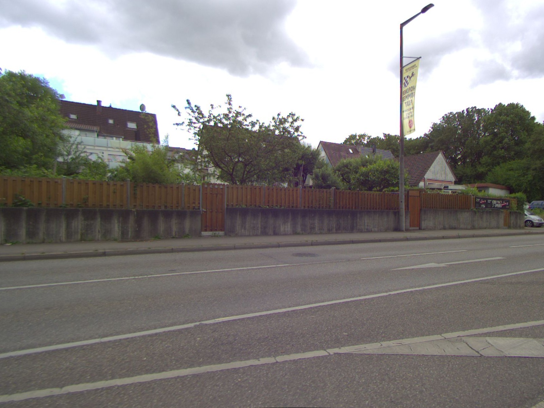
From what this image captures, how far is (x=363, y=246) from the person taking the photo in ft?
37.9

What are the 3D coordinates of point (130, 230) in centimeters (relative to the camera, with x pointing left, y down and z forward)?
(494, 89, 1216)

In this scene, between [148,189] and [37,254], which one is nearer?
[37,254]

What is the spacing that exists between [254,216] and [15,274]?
866 cm

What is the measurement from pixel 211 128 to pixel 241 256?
11968mm

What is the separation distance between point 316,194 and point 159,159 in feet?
23.3

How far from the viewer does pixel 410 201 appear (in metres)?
18.9

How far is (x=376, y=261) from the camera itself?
339 inches

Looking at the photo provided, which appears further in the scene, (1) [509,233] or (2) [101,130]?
(2) [101,130]

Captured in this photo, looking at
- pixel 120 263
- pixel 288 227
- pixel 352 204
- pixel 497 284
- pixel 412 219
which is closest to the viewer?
pixel 497 284

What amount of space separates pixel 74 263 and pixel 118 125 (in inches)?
1567

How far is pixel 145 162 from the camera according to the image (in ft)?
41.3

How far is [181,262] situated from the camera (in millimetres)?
8048

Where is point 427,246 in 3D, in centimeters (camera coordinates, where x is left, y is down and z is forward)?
(-560, 146, 1170)

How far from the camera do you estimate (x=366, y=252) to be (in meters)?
10.1

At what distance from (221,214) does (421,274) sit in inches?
339

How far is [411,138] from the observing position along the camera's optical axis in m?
74.2

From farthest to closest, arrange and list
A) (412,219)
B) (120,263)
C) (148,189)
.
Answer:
(412,219)
(148,189)
(120,263)

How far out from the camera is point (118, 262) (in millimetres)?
8034

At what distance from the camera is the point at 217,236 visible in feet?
42.5

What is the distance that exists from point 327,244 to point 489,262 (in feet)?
16.6

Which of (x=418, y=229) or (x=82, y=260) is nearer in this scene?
(x=82, y=260)

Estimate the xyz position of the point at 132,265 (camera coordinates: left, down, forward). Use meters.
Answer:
(3.12, 1.33, 7.78)
